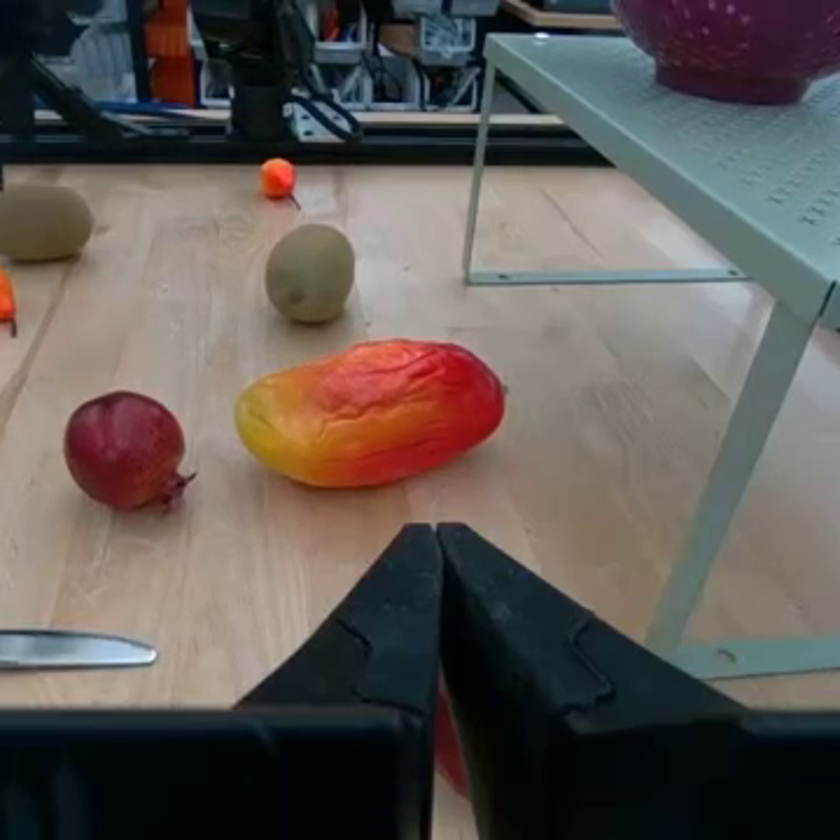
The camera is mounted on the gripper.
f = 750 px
Side to side, the width of the fruit at <351, 421> is about 6.1 cm.
Measured along its longest side, the fruit at <351, 421> is about 11.3 cm.
The z-distance from the camera to the fruit at <351, 421> is 31.7 cm.
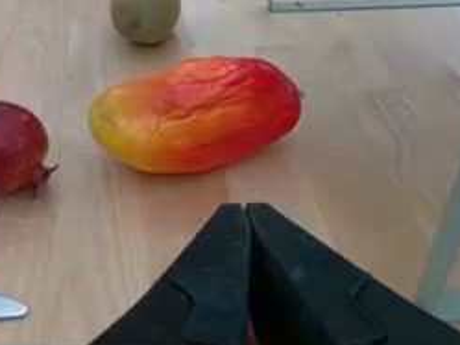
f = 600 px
The z-distance from the camera to the fruit at <194, 115> is 31.9 cm.
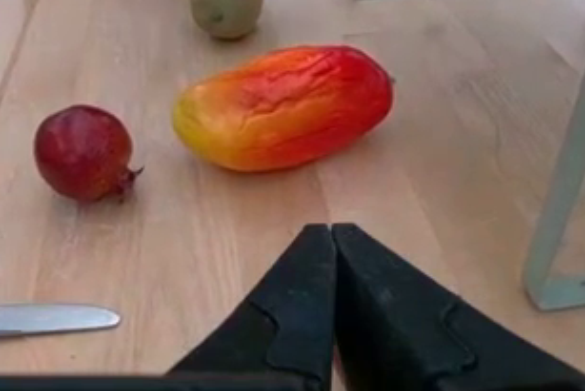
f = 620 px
The z-distance from the camera to the red fruit at <84, 145> is 30.3 cm.
